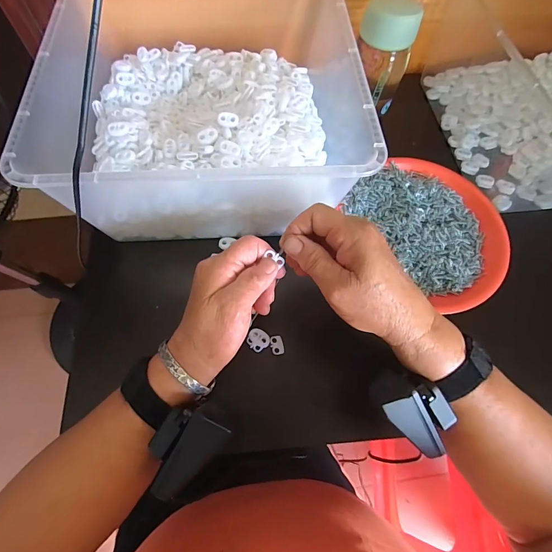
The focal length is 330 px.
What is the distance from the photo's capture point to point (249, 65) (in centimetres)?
40.6

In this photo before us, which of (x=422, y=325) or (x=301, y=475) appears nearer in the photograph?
(x=422, y=325)

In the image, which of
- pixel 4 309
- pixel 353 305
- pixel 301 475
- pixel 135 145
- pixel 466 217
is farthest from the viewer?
pixel 4 309

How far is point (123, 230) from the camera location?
342mm

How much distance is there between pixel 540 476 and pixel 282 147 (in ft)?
1.117

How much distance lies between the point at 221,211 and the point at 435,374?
0.234 meters

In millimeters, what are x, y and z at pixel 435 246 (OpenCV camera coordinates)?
(175, -34, 375)

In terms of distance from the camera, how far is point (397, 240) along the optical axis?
0.380 m

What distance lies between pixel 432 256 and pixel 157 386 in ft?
1.004

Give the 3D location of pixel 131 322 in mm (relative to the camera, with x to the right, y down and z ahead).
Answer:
(-181, 57, 406)

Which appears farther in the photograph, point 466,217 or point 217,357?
point 466,217

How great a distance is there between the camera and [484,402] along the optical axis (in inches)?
10.15

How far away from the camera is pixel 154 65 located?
1.321 feet

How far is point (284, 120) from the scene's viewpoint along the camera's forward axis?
363mm

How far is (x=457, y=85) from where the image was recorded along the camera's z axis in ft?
1.614

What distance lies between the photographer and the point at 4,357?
53.55 inches

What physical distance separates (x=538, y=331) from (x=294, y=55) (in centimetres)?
49.0

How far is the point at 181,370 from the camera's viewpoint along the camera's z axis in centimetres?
24.8

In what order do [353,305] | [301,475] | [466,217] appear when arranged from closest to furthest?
1. [353,305]
2. [466,217]
3. [301,475]

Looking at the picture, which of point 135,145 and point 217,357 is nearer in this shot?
point 217,357

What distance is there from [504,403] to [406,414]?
0.076 metres

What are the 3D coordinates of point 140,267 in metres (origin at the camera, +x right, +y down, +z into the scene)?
(-0.165, -0.010, 0.389)

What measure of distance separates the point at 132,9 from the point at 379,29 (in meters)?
0.298
